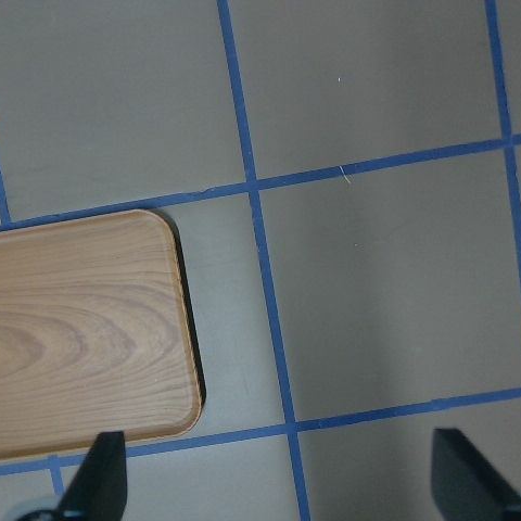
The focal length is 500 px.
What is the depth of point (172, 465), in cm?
50.6
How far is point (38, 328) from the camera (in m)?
0.498
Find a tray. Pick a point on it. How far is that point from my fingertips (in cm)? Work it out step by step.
Where the fingertips would meet: pixel (275, 442), depth: about 16.0 cm
Tray: pixel (36, 339), depth: about 49.9 cm
Forward = object depth - fingertip depth = 49.9 - 16.0 = 33.9 cm
Right of the fingertips: about -21.0 cm
Down from the fingertips: about 1.9 cm
Straight-line distance = sqrt(forward^2 + right^2 + down^2) = sqrt(33.9^2 + (-21.0)^2 + 1.9^2) = 39.9 cm
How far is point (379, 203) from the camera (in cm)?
48.0
